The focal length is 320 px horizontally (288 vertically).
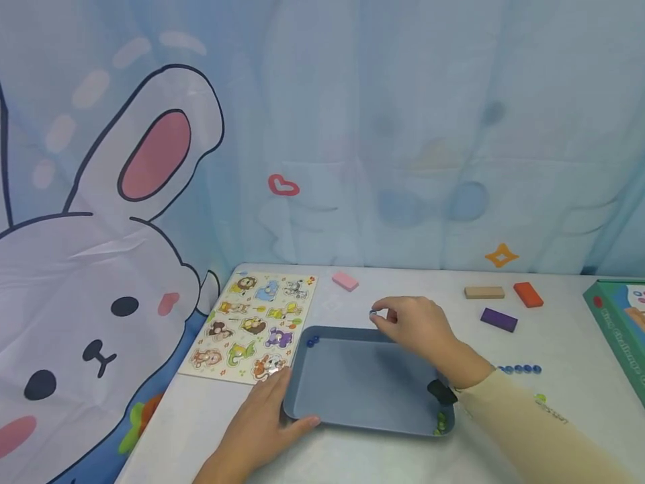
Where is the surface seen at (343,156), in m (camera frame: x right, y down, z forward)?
(0.040, -0.179, 0.607)

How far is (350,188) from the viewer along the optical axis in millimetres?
652

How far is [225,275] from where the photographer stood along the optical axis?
0.840 metres

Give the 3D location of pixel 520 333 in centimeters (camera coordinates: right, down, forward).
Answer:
(37.6, 19.4, 60.5)

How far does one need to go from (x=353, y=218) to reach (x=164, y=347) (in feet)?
1.556

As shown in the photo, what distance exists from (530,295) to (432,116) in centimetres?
45.2

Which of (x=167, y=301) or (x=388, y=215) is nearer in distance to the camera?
(x=167, y=301)

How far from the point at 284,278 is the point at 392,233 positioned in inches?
11.55

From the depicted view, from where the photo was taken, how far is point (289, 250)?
2.724ft

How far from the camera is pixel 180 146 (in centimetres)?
56.1

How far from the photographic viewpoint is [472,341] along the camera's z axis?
1.994 feet

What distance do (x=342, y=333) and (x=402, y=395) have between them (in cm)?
16.5

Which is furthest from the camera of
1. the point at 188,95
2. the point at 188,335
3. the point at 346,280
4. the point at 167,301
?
the point at 346,280

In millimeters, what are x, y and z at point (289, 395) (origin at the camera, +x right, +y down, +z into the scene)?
(-60, 309, 585)

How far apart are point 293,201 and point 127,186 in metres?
0.313

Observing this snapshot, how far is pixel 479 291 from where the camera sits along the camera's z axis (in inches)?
26.93

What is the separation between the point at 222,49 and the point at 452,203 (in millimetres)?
499

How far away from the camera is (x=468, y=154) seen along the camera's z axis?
21.68 inches

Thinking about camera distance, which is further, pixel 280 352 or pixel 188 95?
pixel 280 352

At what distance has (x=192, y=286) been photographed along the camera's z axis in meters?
0.666

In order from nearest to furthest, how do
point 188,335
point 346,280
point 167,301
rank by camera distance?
point 167,301 < point 188,335 < point 346,280

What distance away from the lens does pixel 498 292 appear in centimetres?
67.4

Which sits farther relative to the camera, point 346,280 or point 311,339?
point 346,280
